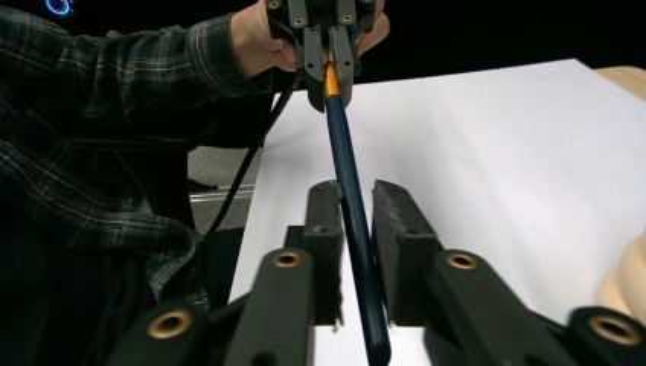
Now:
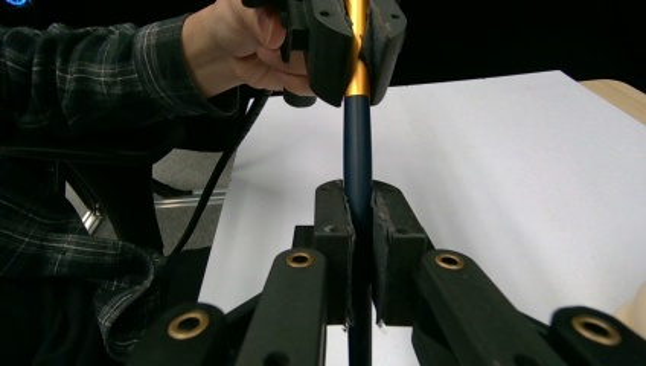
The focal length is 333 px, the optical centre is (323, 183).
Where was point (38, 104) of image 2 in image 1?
[97, 99]
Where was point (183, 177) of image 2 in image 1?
[208, 173]
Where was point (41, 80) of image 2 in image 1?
[103, 76]
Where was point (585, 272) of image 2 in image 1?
[587, 240]
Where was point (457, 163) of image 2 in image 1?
[470, 148]
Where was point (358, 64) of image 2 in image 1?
moved
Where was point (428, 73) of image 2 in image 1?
[445, 67]
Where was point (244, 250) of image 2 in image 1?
[275, 225]
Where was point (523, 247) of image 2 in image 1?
[529, 220]
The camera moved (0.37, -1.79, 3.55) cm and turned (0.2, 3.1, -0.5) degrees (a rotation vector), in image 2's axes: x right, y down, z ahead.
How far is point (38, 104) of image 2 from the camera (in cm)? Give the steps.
Same point in image 1: (97, 99)
Lens distortion: small
With the camera's turn undone = (97, 99) rotated by (-0.2, -3.1, 0.5) degrees = (71, 95)
Shift in x = 71 − 38 = 33 px
Pixels from centre = 71 − 323 = -252 px
Depth = (focal length × move right − pixels from centre × move ahead) ÷ shift = (333 × 0.37 − (-252) × 3.55) ÷ 33 = (123.21 − (-894.6)) ÷ 33 = 1017.81 ÷ 33 = 30.8 cm
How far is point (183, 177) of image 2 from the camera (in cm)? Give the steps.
Same point in image 1: (208, 173)
Lens distortion: small
With the camera's turn undone = (208, 173) rotated by (-0.2, -3.1, 0.5) degrees = (188, 173)
Shift in x = 188 − 183 = 5 px, too small to triangulate
Depth ≈ 139.5 cm
